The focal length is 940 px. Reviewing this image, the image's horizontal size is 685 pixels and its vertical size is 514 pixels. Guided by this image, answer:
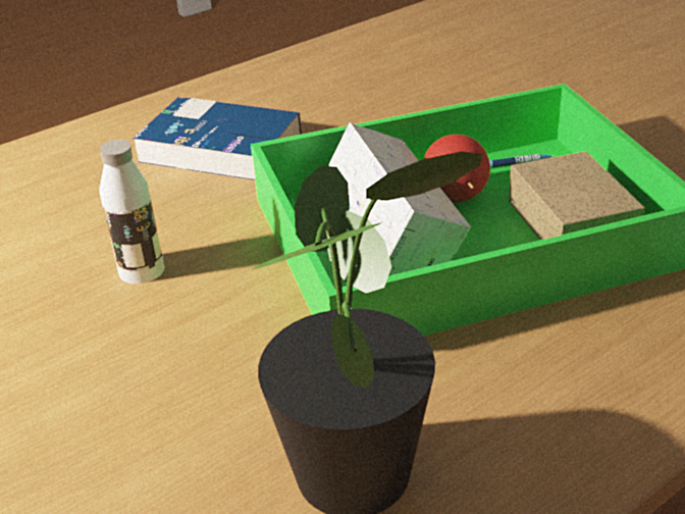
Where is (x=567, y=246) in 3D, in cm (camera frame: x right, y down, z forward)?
(21.6, -1.0, 90.0)

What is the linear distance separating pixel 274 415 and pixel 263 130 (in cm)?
57.7

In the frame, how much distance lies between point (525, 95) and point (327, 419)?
0.62m

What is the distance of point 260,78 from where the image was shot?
139.5 centimetres

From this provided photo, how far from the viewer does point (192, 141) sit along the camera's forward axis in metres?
1.17

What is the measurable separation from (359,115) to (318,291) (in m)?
0.46

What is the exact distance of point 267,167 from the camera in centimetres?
103.2

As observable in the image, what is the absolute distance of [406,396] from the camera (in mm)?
672

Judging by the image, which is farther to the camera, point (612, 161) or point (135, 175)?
point (612, 161)

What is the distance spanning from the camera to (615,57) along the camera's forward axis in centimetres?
139.6

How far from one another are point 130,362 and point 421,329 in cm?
27.7

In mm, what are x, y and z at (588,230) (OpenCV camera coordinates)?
(237, -25, 904)

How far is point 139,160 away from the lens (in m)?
1.21

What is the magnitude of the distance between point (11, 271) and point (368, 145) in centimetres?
40.8

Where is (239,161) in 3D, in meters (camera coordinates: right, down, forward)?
(-0.126, -0.116, 1.152)

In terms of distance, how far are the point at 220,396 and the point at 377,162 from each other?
0.968ft

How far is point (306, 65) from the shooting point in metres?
1.42

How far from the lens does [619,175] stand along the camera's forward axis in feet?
3.52

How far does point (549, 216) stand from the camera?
98.2cm
